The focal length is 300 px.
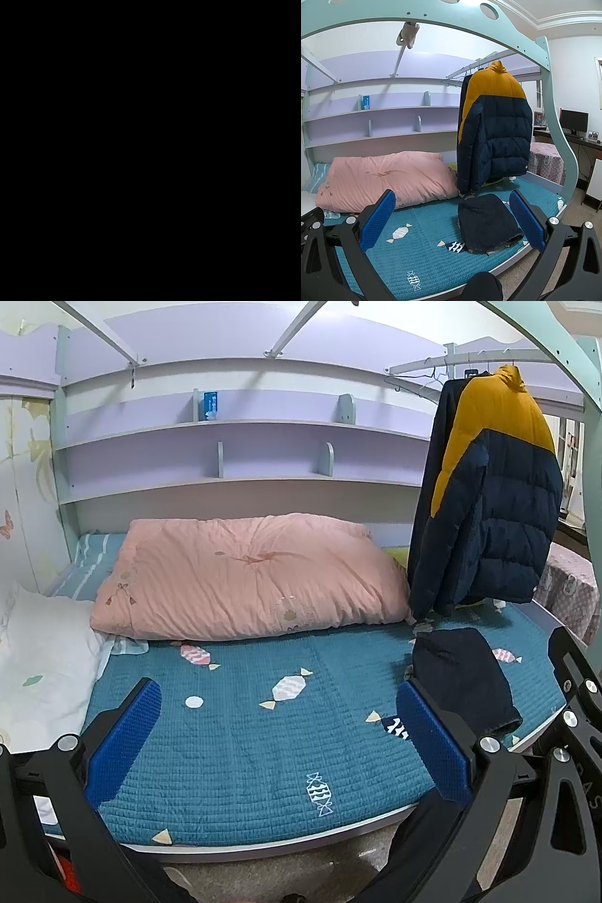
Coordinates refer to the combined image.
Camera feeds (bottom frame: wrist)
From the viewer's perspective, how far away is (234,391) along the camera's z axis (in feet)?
3.234

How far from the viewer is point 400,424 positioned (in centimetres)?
122.4

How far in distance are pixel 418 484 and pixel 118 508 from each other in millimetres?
1440

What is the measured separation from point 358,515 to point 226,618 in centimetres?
90.6

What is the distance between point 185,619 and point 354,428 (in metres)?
1.017

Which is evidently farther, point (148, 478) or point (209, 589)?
point (148, 478)

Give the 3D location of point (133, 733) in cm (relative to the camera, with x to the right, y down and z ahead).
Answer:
(-5.8, 4.7, 8.6)

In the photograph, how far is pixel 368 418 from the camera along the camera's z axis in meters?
1.175

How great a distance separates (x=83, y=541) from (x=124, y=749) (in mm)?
1427

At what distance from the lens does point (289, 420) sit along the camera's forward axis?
1.035 m

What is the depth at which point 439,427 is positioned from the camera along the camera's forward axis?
683mm

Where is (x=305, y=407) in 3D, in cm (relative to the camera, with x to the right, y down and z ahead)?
(3.2, -83.5, 108.8)

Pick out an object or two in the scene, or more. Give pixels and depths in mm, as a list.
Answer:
- shelves [230,425]: 1042 mm

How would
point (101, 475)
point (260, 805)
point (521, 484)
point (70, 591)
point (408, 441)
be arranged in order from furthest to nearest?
point (408, 441) → point (101, 475) → point (70, 591) → point (521, 484) → point (260, 805)

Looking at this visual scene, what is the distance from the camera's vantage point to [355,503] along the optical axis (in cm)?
135.5

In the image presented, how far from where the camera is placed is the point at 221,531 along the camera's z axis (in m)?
0.971

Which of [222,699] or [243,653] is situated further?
[243,653]

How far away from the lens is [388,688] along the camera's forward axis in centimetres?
73.8
